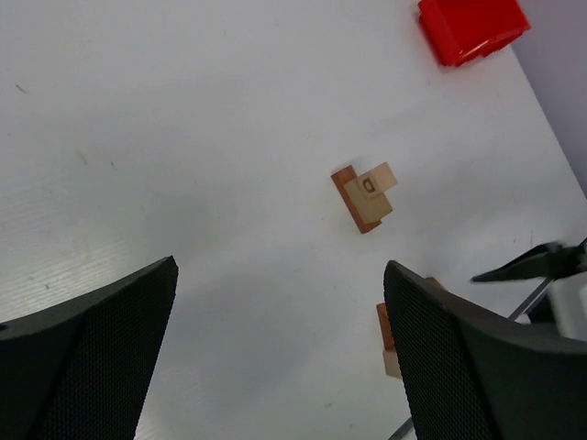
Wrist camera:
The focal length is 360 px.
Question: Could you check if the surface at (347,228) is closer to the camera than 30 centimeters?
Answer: No

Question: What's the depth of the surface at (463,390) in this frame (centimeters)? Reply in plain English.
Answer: From where the picture was taken, the surface at (463,390) is about 7.7 centimeters away.

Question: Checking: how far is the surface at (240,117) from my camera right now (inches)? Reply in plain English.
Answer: The distance from the camera to the surface at (240,117) is 17.5 inches.

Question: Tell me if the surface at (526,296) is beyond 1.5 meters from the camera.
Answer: No

